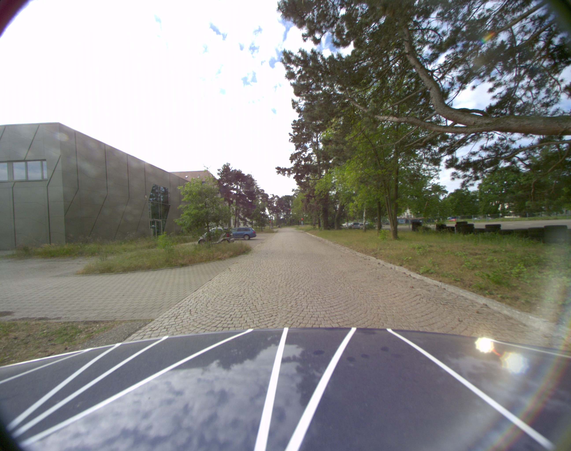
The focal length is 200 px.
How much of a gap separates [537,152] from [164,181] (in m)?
34.9

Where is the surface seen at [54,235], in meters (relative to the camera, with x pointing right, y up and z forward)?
(-18.44, -0.59, 15.90)

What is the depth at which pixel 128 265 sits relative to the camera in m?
7.49

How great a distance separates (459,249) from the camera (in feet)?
27.9

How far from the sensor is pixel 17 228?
15.9 metres

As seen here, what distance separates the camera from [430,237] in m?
12.7

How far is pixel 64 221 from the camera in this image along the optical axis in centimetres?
1591

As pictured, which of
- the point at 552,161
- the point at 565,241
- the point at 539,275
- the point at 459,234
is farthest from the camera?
the point at 459,234

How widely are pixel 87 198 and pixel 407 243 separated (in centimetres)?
2551

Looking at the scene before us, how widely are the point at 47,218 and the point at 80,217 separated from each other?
184cm

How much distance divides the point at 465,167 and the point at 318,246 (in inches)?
356

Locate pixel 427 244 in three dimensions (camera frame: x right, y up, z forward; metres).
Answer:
(7.34, -0.87, 10.47)

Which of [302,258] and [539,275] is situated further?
[302,258]

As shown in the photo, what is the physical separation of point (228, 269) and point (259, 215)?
38.1 m

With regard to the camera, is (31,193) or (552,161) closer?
(552,161)

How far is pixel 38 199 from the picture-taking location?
1591cm

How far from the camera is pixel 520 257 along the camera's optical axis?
628cm

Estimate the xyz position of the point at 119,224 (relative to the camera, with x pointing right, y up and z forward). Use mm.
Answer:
(-17591, 298, 21085)

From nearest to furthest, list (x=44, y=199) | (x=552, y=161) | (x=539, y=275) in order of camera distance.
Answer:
1. (x=539, y=275)
2. (x=552, y=161)
3. (x=44, y=199)

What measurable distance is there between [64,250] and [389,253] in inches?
763

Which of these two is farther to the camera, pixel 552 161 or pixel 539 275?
pixel 552 161

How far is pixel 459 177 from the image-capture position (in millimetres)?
10356

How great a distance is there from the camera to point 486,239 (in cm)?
1051
